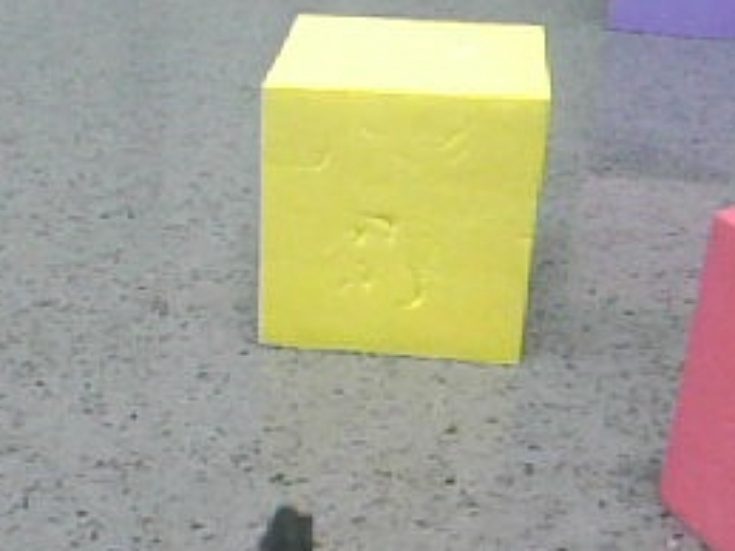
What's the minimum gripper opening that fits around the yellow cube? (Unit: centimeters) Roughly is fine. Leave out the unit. 6
